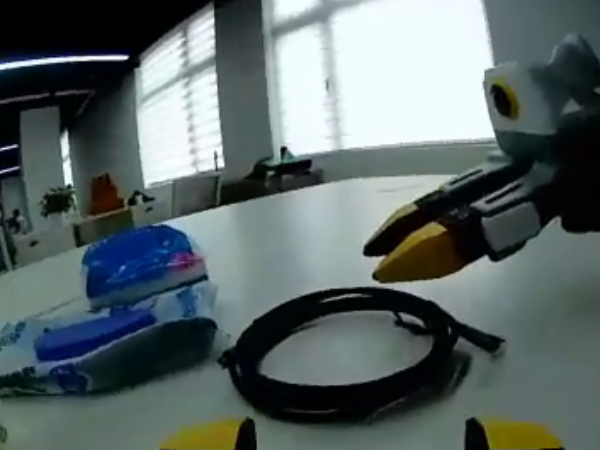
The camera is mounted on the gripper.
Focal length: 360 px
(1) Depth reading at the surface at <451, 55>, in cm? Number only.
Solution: 215.6
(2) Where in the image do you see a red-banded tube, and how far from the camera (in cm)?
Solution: not in this picture
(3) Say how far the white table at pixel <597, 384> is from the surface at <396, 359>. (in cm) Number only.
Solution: 11.3
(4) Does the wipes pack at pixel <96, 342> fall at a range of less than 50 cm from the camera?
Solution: yes
